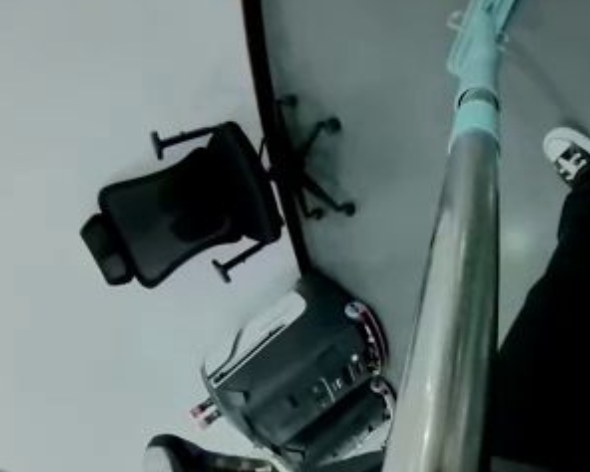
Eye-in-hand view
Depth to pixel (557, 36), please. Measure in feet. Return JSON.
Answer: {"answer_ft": 1.4}
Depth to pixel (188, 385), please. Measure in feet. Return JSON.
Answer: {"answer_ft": 6.6}
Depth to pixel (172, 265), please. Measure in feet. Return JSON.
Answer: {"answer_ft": 5.3}
